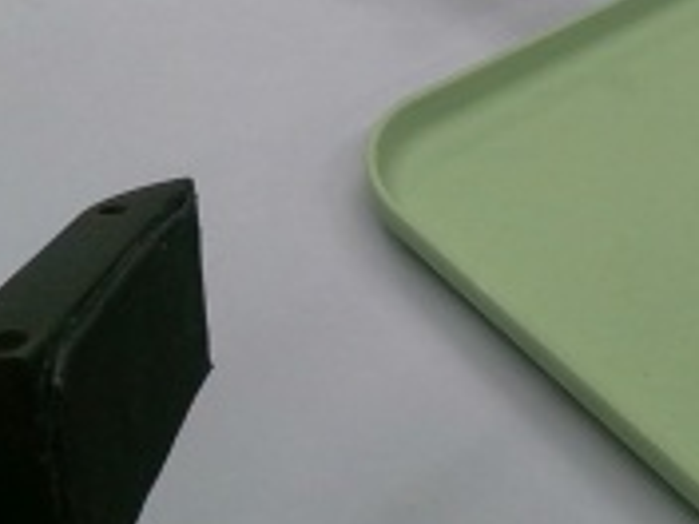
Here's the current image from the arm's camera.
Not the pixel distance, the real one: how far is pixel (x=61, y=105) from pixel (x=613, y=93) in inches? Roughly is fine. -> 7
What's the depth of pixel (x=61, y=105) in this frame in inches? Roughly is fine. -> 11
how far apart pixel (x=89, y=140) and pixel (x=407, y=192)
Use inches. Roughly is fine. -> 4
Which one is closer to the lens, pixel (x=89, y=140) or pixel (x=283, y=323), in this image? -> pixel (x=283, y=323)
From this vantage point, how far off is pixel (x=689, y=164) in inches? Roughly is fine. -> 10
